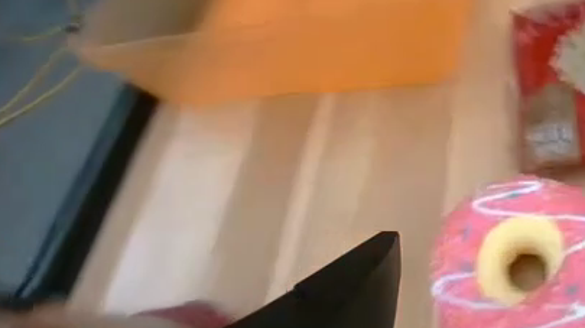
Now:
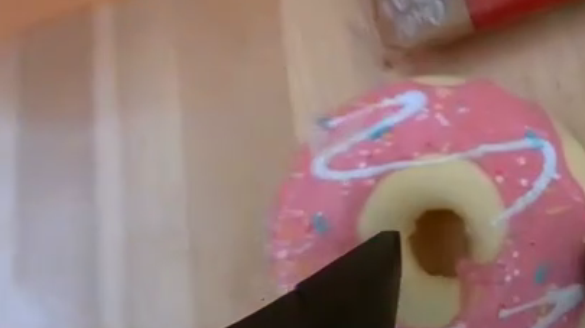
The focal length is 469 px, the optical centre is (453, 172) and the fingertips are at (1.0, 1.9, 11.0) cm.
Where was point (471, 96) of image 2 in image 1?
[566, 189]
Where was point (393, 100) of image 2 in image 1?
[525, 182]
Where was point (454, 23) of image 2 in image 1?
[570, 156]
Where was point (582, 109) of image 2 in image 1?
out of view
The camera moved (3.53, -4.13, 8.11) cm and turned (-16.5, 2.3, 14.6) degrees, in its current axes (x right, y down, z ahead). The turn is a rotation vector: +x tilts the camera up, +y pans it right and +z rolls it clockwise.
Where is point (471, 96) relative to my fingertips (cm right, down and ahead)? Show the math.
Match in image 1: (566, 189)
Lens distortion: small
Without the rotation = (566, 189) rotated by (16.5, -2.3, -14.6) degrees = (534, 25)
Disparity in y = 25 - 96 = -71 px
Pixels from centre = 25 - 172 = -147 px
Depth = (focal length * move down - pixels from centre * move ahead) / disparity = (469 * (-4.13) - (-147) * 8.11) / (-71) = (-1936.97 - (-1192.17)) / (-71) = -744.8 / (-71) = 10.5 cm
Right of the camera = (x - centre x) * depth / focal length = (471 - 453) * 10.5 / 469 = 0.4 cm
Down from the camera = (y - centre y) * depth / focal length = (96 - 172) * 10.5 / 469 = -1.7 cm
Offset = (right, down, depth) - fingertips = (0.4, -1.7, 10.5) - (1.0, 1.9, 11.0) = (-0.6, -3.6, -0.5) cm
If I closed now, would that point be between the fingertips? no
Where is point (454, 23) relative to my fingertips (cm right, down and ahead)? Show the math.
Match in image 1: (570, 156)
Lens distortion: small
Without the rotation = (570, 156) rotated by (16.5, -2.3, -14.6) degrees = (531, -11)
Disparity in x = 531 - 454 = 77 px
Pixels from centre = 531 - 453 = 78 px
Depth = (focal length * move right - pixels from centre * move ahead) / disparity = (469 * 3.53 - 78 * 8.11) / 77 = (1655.57 - 632.58) / 77 = 1022.99 / 77 = 13.3 cm
Right of the camera = (x - centre x) * depth / focal length = (454 - 453) * 13.3 / 469 = 0.0 cm
Down from the camera = (y - centre y) * depth / focal length = (23 - 172) * 13.3 / 469 = -4.2 cm
Offset = (right, down, depth) - fingertips = (0.0, -4.2, 13.3) - (1.0, 1.9, 11.0) = (-1.0, -6.1, 2.3) cm
If I closed now, would that point be between the fingertips? no
